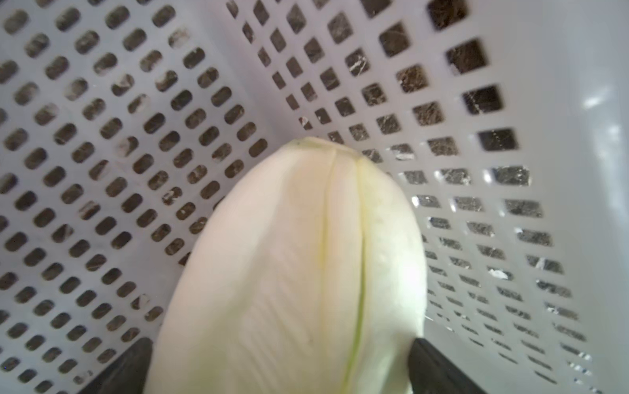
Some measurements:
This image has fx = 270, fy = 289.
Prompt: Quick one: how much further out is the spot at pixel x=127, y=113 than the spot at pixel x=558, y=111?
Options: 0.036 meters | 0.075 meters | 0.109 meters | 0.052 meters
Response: 0.052 meters

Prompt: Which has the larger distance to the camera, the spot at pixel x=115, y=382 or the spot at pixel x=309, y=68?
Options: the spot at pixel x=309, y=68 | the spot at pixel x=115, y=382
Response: the spot at pixel x=309, y=68

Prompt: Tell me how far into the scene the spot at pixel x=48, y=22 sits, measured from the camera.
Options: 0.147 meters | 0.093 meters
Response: 0.093 meters

